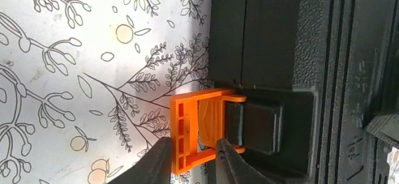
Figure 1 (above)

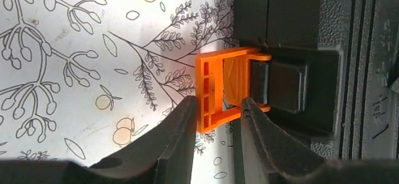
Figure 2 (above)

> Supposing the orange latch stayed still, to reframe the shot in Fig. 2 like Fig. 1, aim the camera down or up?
up
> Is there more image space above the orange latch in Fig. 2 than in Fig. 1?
no
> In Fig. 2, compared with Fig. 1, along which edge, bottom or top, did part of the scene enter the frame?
bottom
